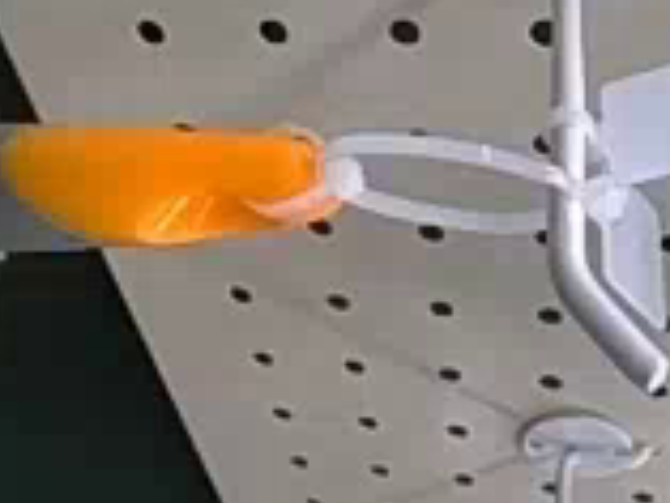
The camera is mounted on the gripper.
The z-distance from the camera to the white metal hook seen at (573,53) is 125 mm.
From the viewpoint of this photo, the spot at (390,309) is 256 mm away.
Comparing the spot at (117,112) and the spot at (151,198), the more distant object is the spot at (117,112).
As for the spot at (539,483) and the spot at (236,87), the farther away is the spot at (539,483).
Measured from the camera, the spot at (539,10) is 178 mm away.
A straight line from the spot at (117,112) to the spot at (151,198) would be 116 mm long.
